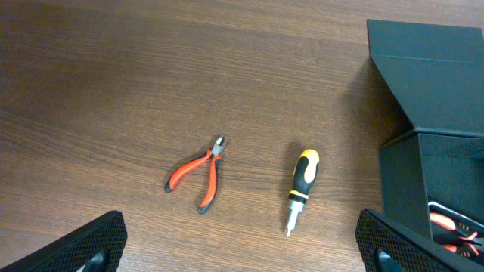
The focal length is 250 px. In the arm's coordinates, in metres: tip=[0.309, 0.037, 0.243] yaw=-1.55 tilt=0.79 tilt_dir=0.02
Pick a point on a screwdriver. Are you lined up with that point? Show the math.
Screwdriver: at (300, 185)
Going straight down, the gripper lands at: (240, 221)
Error right in the image ≈ 0.079 m
Error up in the image ≈ 0.046 m
Image right, in the arm's axes = (cos(yaw), sin(yaw)) = (cos(-1.55), sin(-1.55)) = (0.021, -1.000)
Image up, in the arm's axes = (-sin(yaw), cos(yaw)) = (1.000, 0.021)
Move = error right × image right + error up × image up = 0.079 × (0.021, -1.000) + 0.046 × (1.000, 0.021) = (0.048, -0.078) m
Target = tip + move = (0.309, 0.037) + (0.048, -0.078) = (0.357, -0.041) m
Length of the move = √(0.048² + (-0.078)²) = 0.092 m
Lined up (within 0.02 m)? 0.092 ≥ 0.02, so no
